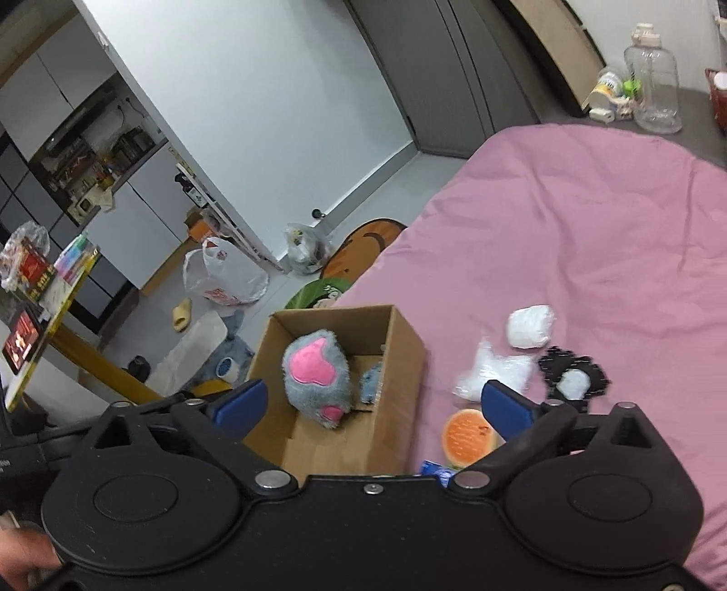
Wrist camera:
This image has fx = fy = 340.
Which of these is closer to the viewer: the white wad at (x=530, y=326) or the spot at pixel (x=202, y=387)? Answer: the white wad at (x=530, y=326)
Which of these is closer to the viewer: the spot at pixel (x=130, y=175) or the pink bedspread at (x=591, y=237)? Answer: the pink bedspread at (x=591, y=237)
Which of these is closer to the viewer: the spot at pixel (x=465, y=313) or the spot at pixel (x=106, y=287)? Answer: the spot at pixel (x=465, y=313)
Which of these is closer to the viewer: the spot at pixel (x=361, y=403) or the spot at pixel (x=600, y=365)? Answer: the spot at pixel (x=600, y=365)
